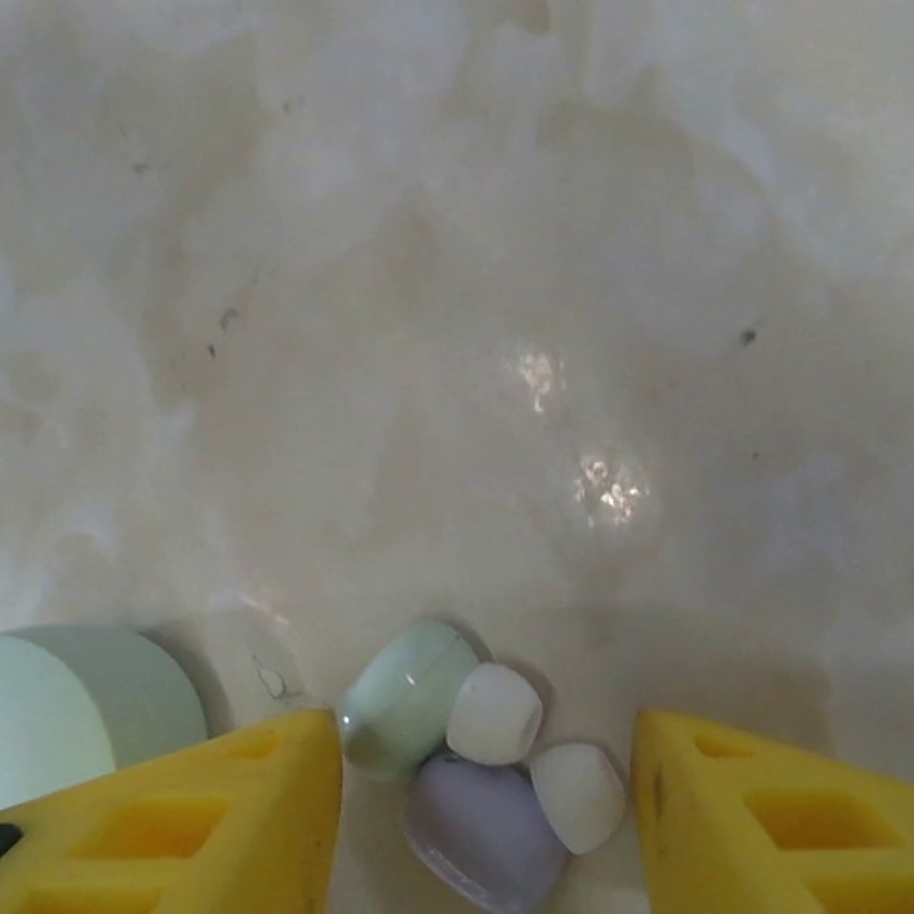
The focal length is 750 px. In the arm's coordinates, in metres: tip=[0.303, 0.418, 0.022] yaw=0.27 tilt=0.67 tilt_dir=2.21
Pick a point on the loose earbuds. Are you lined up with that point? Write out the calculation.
Loose earbuds: pixel (486, 838)
Where the gripper would land, going straight down: (491, 745)
Gap right in the image ≈ -0.001 m
Gap up in the image ≈ -0.011 m
Image right, in the arm's axes = (cos(yaw), sin(yaw)) = (cos(0.27), sin(0.27)) = (0.964, 0.267)
Image up, in the arm's axes = (-sin(yaw), cos(yaw)) = (-0.267, 0.964)
Move = gap right × image right + gap up × image up = -0.001 × (0.964, 0.267) + (-0.011) × (-0.267, 0.964) = (0.002, -0.011) m
Goal = tip + move = (0.303, 0.418) + (0.002, -0.011) = (0.305, 0.407) m
Distance to move = √(0.002² + (-0.011)²) = 0.011 m
Lined up (within 0.02 m)? 0.011 < 0.02, so yes
